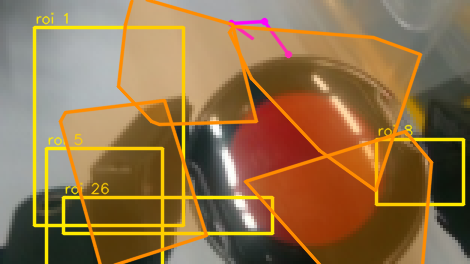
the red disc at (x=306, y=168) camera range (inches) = 3
